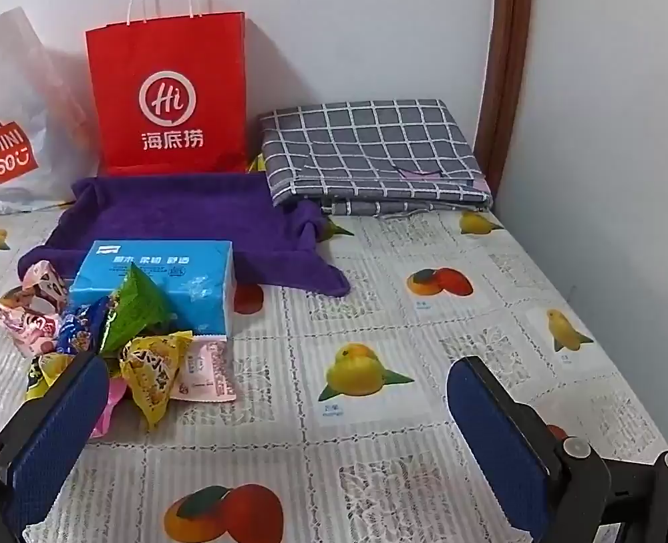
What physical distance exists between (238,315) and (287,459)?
0.557 ft

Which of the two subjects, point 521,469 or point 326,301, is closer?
point 521,469

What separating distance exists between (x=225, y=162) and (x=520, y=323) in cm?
46.8

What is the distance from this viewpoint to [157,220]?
53.3 centimetres

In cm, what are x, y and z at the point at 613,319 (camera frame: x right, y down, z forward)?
(43.4, 8.1, 52.6)

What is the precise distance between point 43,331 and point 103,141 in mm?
354

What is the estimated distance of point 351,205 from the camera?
1.871 feet

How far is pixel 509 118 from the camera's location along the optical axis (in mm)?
706

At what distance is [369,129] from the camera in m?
0.666

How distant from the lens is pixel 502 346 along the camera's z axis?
0.397m

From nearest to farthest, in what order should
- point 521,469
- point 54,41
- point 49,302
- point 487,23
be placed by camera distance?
point 521,469, point 49,302, point 54,41, point 487,23

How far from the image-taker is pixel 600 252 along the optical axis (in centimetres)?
54.8

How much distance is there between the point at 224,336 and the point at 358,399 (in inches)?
5.44

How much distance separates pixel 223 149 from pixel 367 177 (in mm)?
220

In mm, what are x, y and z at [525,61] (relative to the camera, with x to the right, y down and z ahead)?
(368, -374, 630)

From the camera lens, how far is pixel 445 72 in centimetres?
68.4

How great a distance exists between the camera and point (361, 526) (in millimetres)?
252

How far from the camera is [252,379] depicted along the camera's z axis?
1.150ft

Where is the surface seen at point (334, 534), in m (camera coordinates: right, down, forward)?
(0.006, 0.184, 0.246)

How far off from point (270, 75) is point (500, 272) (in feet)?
1.570

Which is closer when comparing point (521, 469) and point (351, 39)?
point (521, 469)

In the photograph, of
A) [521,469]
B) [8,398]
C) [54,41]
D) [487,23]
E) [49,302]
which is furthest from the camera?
[487,23]

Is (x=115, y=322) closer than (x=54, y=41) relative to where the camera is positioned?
Yes
